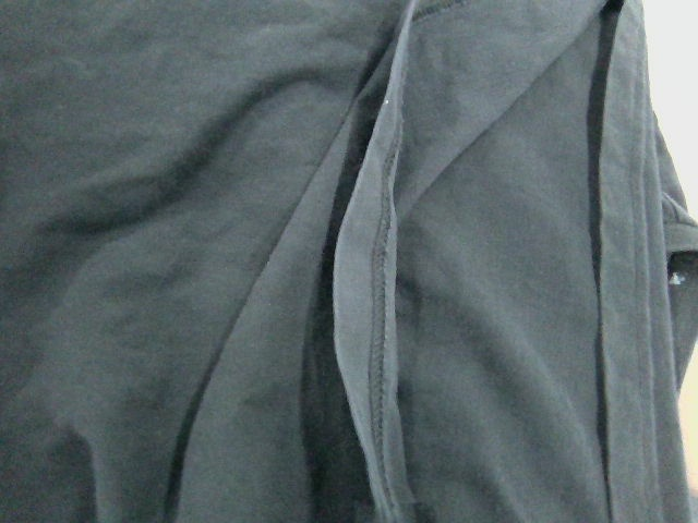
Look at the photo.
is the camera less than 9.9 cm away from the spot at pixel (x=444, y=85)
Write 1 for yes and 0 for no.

0

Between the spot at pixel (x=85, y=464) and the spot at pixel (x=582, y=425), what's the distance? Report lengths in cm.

~17.2 cm.

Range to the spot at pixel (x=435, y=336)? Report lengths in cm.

~18.5 cm.

